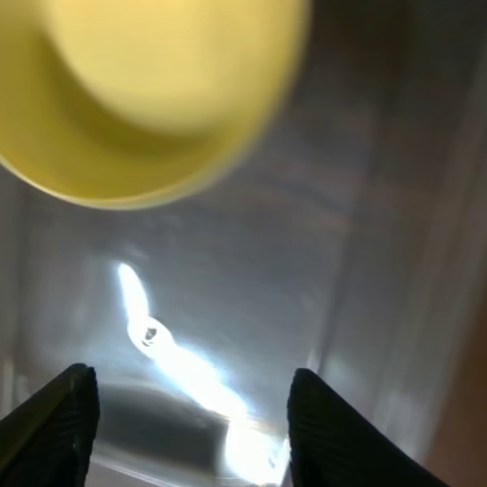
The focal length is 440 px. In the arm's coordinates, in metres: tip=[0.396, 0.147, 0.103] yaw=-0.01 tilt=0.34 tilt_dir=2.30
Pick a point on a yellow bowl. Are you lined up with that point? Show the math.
Yellow bowl: at (27, 133)
Where the gripper would land: (245, 276)
Error right in the picture ≈ -0.072 m
Error up in the picture ≈ 0.061 m
Picture right, in the arm's axes = (cos(yaw), sin(yaw)) = (cos(-0.01), sin(-0.01)) = (1.000, -0.010)
Picture up, in the arm's axes = (-sin(yaw), cos(yaw)) = (0.010, 1.000)
Move = error right * picture right + error up * picture up = -0.072 * (1.000, -0.010) + 0.061 * (0.010, 1.000) = (-0.071, 0.062) m
Goal = tip + move = (0.396, 0.147) + (-0.071, 0.062) = (0.325, 0.209) m
Distance to move = sqrt((-0.071)^2 + 0.062^2) = 0.094 m
Lined up (within 0.02 m)? 0.094 >= 0.02, so no
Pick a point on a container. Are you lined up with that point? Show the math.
Container: at (310, 268)
Where the gripper would land: (245, 276)
Error right in the picture ≈ 0.028 m
Error up in the picture ≈ 0.006 m
Picture right, in the arm's axes = (cos(yaw), sin(yaw)) = (cos(-0.01), sin(-0.01)) = (1.000, -0.010)
Picture up, in the arm's axes = (-sin(yaw), cos(yaw)) = (0.010, 1.000)
Move = error right * picture right + error up * picture up = 0.028 * (1.000, -0.010) + 0.006 * (0.010, 1.000) = (0.028, 0.006) m
Goal = tip + move = (0.396, 0.147) + (0.028, 0.006) = (0.424, 0.153) m
Distance to move = sqrt(0.028^2 + 0.006^2) = 0.029 m
Lined up (within 0.02 m)? 0.029 >= 0.02, so no
